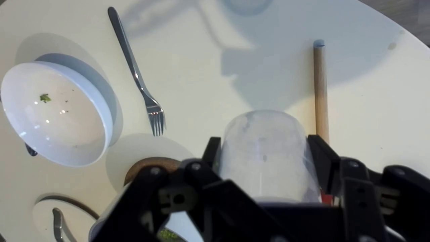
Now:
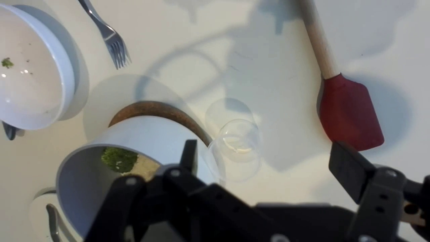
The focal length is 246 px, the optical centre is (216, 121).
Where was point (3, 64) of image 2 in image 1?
[41, 99]
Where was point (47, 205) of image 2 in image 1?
[53, 209]
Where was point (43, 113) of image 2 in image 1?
[72, 147]
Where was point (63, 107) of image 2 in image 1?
[100, 158]
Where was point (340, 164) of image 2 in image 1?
on the gripper
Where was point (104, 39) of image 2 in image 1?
[147, 106]
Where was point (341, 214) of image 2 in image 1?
on the gripper
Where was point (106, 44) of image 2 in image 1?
[147, 110]
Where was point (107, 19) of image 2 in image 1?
[154, 93]
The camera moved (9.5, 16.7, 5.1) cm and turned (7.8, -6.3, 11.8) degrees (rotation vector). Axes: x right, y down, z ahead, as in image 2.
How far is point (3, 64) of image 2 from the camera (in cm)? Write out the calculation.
Same point in image 1: (41, 99)
Lens distortion: small
With the camera's turn undone = (41, 99) rotated by (-7.8, 6.3, -11.8) degrees = (80, 164)
Disparity in y = 164 - 64 = 100 px
Pixels from centre = 164 - 121 = 43 px
Depth = (focal length * move down - pixels from centre * move ahead) / disparity = (246 * 16.7 - 43 * 5.1) / 100 = (4108.2 - 219.3) / 100 = 3888.9 / 100 = 38.9 cm
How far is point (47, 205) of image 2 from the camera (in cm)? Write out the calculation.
Same point in image 1: (53, 209)
Lens distortion: small
With the camera's turn undone = (53, 209) rotated by (-7.8, 6.3, -11.8) degrees = (104, 272)
Disparity in y = 272 - 205 = 67 px
Pixels from centre = 272 - 121 = 151 px
Depth = (focal length * move down - pixels from centre * move ahead) / disparity = (246 * 16.7 - 151 * 5.1) / 67 = (4108.2 - 770.1) / 67 = 3338.1 / 67 = 49.8 cm
